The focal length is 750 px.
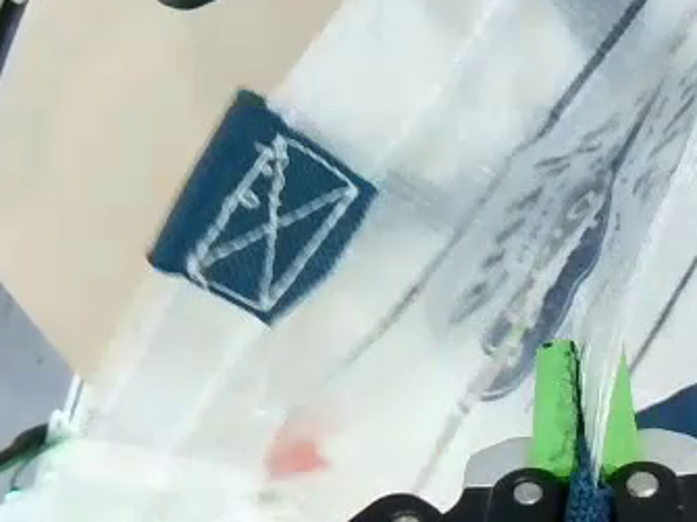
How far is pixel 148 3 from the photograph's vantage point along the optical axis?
0.469m

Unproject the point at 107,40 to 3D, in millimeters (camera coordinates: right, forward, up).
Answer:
(-168, 484, 147)

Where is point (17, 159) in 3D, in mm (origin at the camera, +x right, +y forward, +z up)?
(-248, 522, 72)

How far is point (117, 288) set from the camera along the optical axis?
1.567 ft

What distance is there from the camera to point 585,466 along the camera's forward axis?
112 mm

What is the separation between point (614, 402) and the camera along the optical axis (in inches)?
4.82

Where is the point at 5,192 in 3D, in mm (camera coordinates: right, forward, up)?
(-260, 529, 48)

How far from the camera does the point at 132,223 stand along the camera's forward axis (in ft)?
1.552

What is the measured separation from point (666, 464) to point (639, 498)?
0.053 ft

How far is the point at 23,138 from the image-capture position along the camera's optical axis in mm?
519

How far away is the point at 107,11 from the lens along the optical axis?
48.4 centimetres

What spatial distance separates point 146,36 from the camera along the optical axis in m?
0.469

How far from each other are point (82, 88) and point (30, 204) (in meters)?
0.094

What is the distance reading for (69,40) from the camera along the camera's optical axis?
0.498 metres
